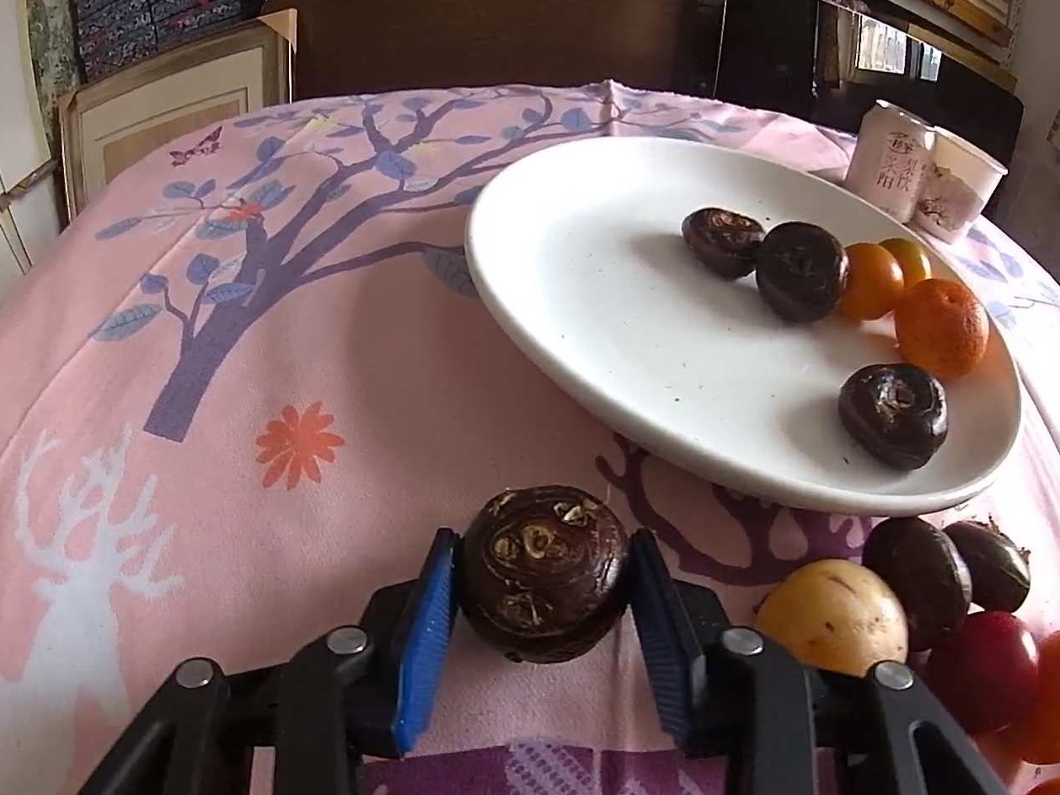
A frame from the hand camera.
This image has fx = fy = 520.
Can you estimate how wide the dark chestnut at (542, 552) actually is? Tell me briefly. Probably around 0.035 meters.
